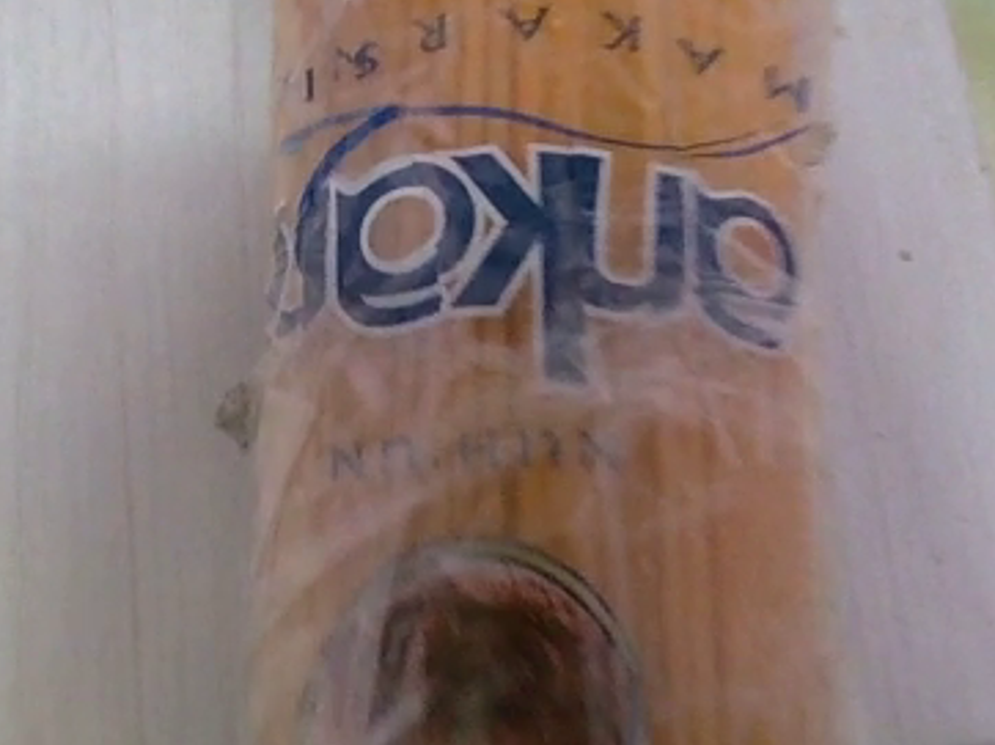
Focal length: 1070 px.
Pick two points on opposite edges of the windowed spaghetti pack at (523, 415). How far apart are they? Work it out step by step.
True span ≈ 5.3 cm
Endpoints: (262, 415), (809, 415)
Span in pixels = 809 - 262 = 547 px
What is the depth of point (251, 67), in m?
0.137
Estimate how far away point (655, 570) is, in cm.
9.5
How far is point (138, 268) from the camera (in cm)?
12.8
